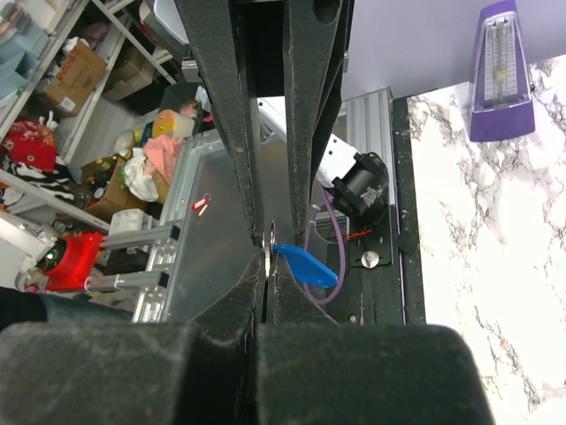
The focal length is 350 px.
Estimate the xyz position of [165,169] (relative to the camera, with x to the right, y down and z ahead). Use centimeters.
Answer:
(-67.7, -25.4, 196.2)

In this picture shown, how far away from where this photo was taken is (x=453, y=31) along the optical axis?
1.988ft

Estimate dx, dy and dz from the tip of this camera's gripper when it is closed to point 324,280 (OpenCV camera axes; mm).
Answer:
(25, 13, 25)

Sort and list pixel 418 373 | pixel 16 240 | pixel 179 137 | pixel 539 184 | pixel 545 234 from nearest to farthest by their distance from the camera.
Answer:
pixel 418 373 < pixel 545 234 < pixel 539 184 < pixel 16 240 < pixel 179 137

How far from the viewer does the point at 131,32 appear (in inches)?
89.96

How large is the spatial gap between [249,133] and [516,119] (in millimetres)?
564

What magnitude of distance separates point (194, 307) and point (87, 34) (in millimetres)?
2381

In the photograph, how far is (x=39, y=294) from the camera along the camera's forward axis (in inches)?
39.95

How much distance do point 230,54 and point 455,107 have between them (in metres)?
0.637

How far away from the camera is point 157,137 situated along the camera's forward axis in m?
2.082

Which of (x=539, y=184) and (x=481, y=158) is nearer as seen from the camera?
(x=539, y=184)

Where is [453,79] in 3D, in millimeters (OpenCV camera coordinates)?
(336, -270, 688)

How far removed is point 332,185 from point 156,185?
1675 mm

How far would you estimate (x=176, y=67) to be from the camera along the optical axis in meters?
2.490

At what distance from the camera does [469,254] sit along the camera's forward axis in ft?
1.676

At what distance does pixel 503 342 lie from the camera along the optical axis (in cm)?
44.3

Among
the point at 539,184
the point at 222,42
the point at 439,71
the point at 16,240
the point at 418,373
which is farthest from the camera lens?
the point at 16,240

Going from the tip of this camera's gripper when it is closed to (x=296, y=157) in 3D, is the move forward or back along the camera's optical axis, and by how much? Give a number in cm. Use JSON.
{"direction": "back", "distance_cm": 2.6}

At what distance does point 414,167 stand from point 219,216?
432 mm

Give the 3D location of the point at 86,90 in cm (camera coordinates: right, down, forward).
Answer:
(-117.7, -73.0, 202.9)

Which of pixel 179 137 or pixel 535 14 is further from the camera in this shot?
pixel 179 137

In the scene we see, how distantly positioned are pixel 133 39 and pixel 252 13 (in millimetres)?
2618

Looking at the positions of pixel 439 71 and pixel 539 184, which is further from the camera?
pixel 439 71

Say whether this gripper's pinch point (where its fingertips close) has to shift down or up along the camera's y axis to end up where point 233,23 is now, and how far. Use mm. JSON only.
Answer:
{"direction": "up", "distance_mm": 81}

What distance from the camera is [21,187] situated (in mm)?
1641

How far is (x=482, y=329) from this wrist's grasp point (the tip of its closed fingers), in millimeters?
434

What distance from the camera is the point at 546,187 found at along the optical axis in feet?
1.645
